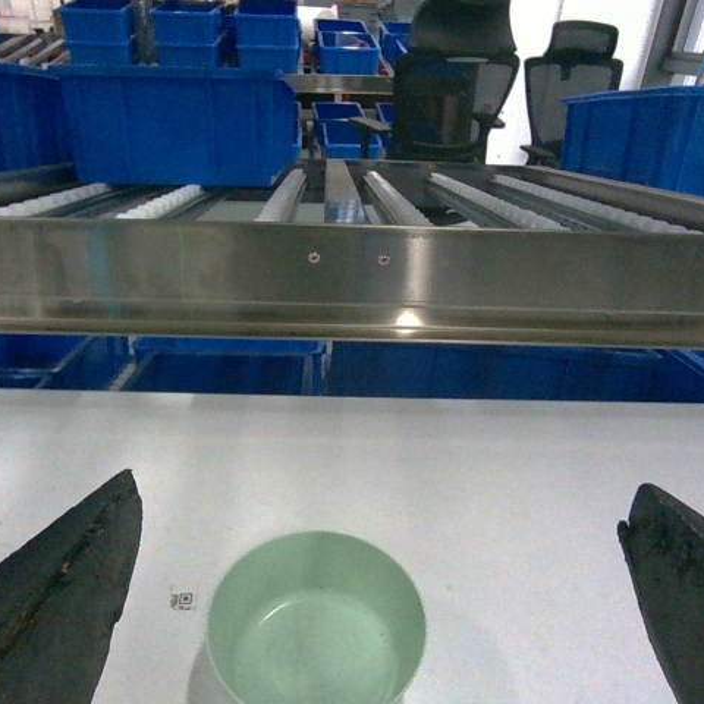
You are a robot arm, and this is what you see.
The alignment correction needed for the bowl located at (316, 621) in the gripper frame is 2.0 centimetres to the left and 24.9 centimetres down.
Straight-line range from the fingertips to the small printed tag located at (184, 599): 31.9 centimetres.
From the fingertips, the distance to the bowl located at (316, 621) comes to 29.5 centimetres.
